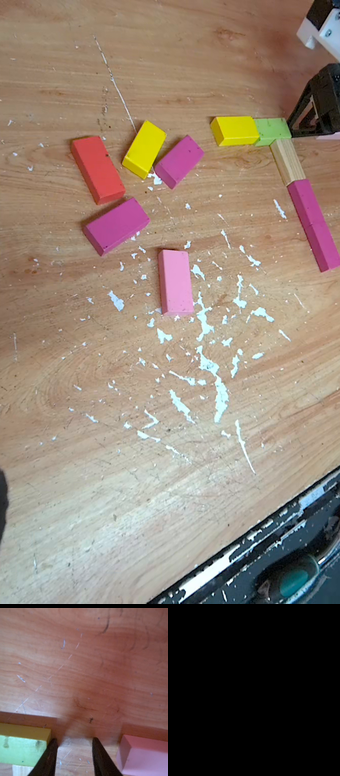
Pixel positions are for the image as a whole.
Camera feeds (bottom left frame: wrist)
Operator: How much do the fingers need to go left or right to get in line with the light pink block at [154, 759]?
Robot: 2.7 in to the right to line up with the light pink block at [154, 759].
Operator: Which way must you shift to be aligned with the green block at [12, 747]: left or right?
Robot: I'm going with left.
